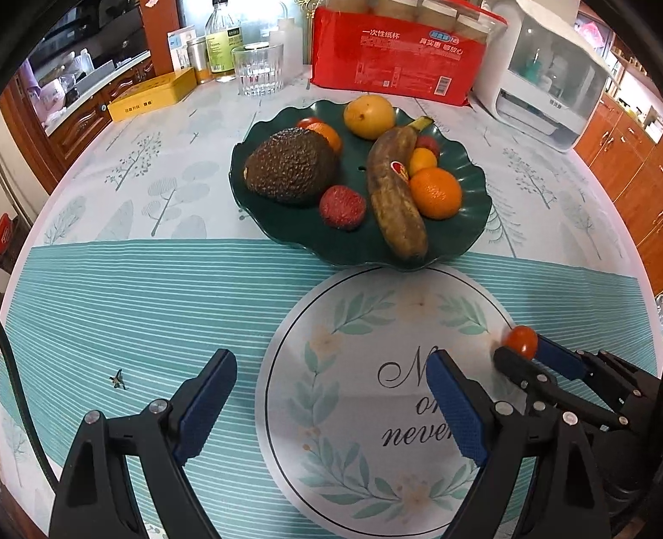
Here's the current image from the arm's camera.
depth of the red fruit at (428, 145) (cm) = 23
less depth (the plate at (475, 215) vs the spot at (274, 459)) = spot at (274, 459)
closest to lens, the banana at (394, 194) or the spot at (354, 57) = banana at (394, 194)
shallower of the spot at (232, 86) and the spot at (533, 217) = spot at (533, 217)
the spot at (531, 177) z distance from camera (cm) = 28
